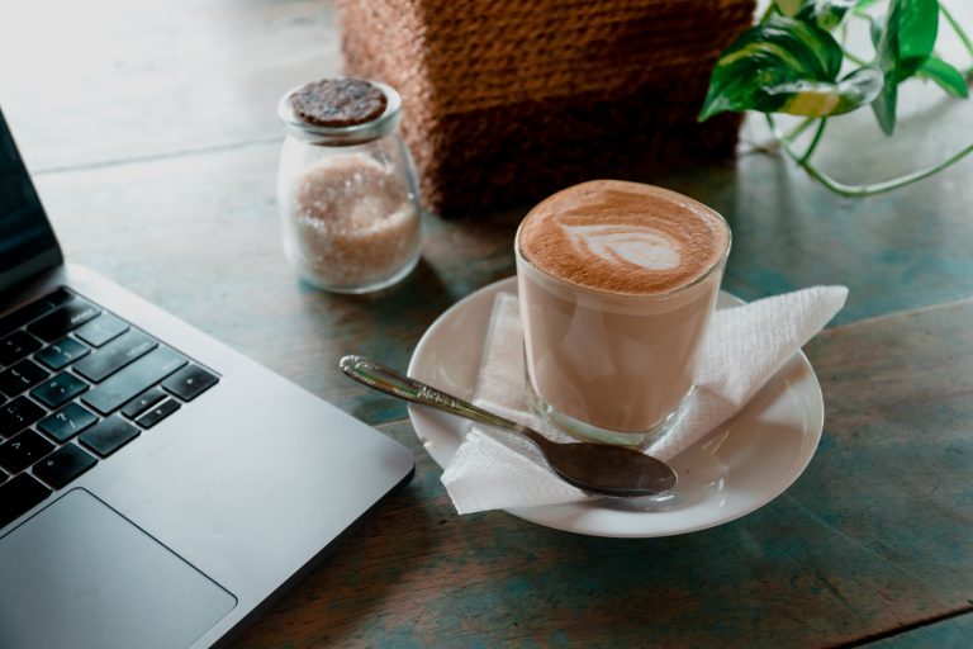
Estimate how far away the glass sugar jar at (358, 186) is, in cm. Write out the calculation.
Opposite edges: (335, 78), (359, 293)
Real size ≈ 15.6 cm
Apparent size = √((359 − 335)² + (293 − 78)²) = 216 px
Focal length ≈ 860 px
Depth = focal length × real size / apparent size = 860 × 15.6 / 216 = 62.1 cm
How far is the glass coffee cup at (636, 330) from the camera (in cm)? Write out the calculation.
Opposite edges: (622, 181), (622, 445)
Real size ≈ 14.5 cm
Apparent size = 445 − 181 = 264 px
Depth = focal length × real size / apparent size = 860 × 14.5 / 264 = 47.2 cm
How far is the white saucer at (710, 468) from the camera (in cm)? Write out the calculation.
Opposite edges: (410, 371), (806, 471)
Real size ≈ 22.6 cm
Apparent size = √((806 − 410)² + (471 − 371)²) = 408 px
Depth = focal length × real size / apparent size = 860 × 22.6 / 408 = 47.6 cm
